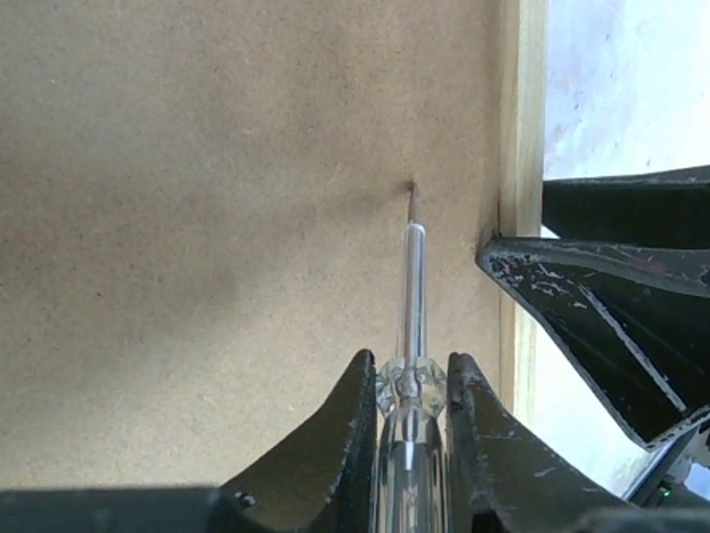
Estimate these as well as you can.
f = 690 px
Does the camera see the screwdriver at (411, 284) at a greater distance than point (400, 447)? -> yes
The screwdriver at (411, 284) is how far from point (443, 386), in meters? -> about 0.037 meters
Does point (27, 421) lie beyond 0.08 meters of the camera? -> yes
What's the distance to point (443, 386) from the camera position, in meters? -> about 0.132 meters
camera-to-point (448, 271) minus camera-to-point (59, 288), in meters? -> about 0.091 meters
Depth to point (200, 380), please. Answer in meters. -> about 0.163 meters
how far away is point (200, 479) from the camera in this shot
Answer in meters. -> about 0.174 meters
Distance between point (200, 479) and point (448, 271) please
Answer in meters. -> about 0.098 meters
